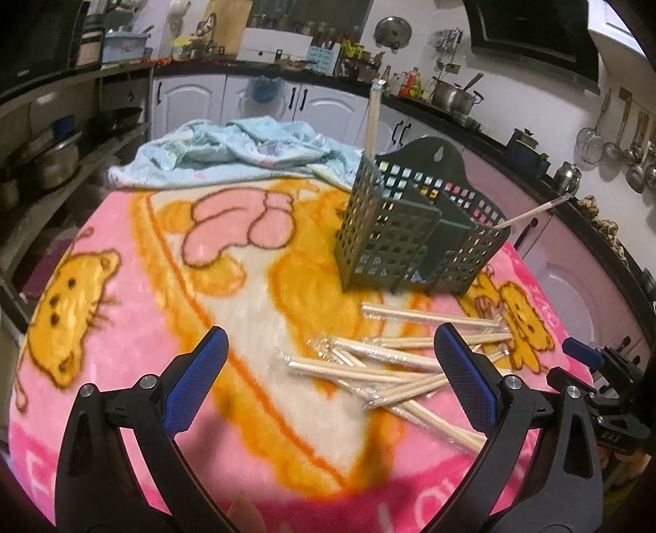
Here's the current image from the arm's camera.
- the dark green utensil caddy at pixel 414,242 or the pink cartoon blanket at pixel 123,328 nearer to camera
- Pretty sure it's the pink cartoon blanket.
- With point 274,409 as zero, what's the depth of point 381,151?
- Something like 1043 mm.
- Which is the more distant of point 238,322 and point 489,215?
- Point 489,215 is further away.
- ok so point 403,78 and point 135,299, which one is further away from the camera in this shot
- That would be point 403,78.
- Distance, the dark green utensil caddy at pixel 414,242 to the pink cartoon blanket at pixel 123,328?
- Straight line: 274 mm.
